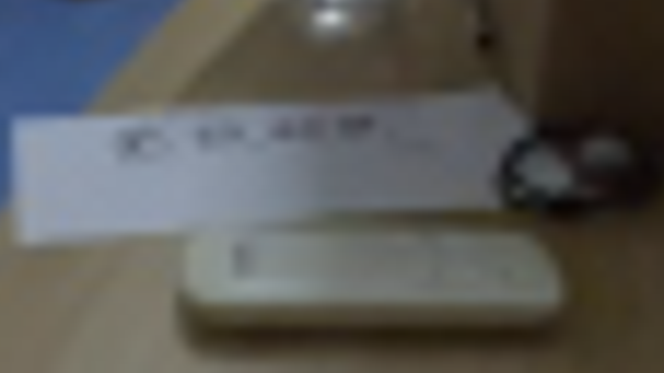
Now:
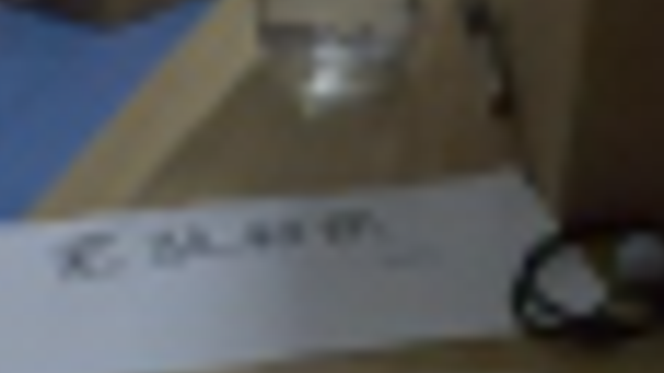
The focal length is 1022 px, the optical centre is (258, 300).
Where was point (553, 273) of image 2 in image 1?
[530, 164]
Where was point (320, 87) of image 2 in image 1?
[327, 20]
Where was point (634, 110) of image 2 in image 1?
[598, 34]
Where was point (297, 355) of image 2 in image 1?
[323, 213]
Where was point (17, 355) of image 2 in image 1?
[89, 212]
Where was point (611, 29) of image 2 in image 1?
out of view
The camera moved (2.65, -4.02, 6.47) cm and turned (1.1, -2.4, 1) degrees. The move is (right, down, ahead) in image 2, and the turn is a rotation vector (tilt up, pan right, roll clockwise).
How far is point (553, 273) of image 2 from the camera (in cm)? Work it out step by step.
Match in image 1: (530, 164)
Lens distortion: too large to triangulate
Estimated depth ≈ 33.1 cm
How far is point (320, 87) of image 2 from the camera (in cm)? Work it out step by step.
Match in image 1: (327, 20)
Lens distortion: too large to triangulate
Estimated depth ≈ 45.2 cm
